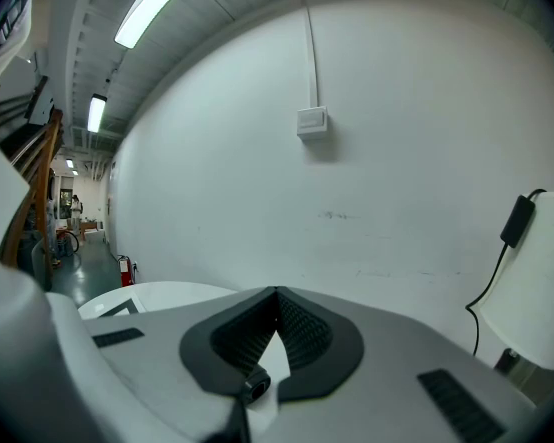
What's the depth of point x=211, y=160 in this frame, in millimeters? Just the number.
602
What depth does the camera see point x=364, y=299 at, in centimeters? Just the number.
36.3
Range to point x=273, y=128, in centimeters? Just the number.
46.6
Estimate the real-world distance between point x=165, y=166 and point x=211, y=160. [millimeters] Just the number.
485
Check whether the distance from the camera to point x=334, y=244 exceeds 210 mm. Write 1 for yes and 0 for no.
1
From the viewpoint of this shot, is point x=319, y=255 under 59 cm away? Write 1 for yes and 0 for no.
1
